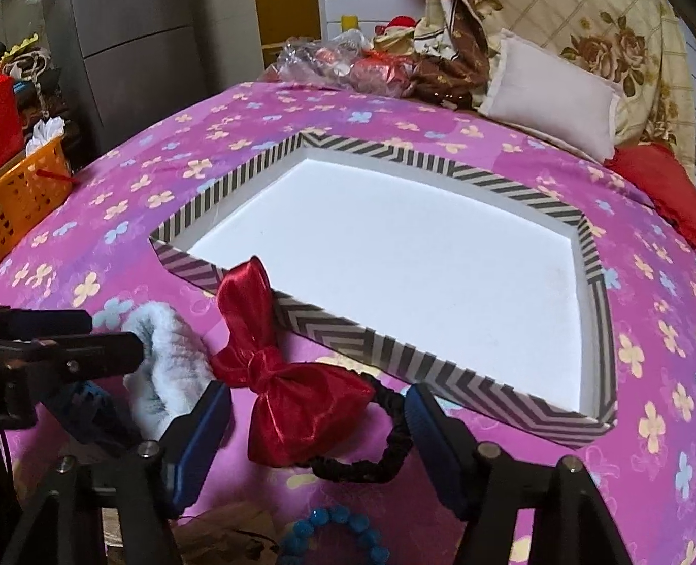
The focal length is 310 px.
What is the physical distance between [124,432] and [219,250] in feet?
0.536

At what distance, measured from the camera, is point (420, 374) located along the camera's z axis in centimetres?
14.8

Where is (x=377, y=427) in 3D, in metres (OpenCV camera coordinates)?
(0.016, 0.074, 0.147)

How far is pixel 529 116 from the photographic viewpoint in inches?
24.94

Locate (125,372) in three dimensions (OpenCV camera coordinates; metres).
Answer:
(-0.094, 0.037, 0.104)

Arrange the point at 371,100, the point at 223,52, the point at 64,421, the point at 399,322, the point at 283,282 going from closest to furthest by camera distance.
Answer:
1. the point at 64,421
2. the point at 399,322
3. the point at 283,282
4. the point at 371,100
5. the point at 223,52

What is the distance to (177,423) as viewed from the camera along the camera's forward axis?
0.076 meters

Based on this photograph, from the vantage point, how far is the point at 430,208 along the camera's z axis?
282mm

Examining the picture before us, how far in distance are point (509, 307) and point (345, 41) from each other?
0.989 m

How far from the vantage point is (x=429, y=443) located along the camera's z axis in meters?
0.084

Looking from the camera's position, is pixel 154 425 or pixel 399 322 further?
pixel 399 322

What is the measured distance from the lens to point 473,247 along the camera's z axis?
0.803 feet

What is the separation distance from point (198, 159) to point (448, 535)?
492mm

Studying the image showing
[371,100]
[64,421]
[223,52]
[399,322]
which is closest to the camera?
[64,421]

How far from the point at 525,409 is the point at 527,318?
8.9cm

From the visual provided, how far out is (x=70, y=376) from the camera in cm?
7.5

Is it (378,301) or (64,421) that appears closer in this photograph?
(64,421)

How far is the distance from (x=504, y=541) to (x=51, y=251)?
48.2cm

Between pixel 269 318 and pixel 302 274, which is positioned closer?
pixel 269 318

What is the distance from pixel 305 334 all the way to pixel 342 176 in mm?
206

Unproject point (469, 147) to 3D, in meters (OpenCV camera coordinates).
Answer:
(0.175, -0.193, 0.389)

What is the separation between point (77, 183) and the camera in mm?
406

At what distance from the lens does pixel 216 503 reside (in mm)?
113
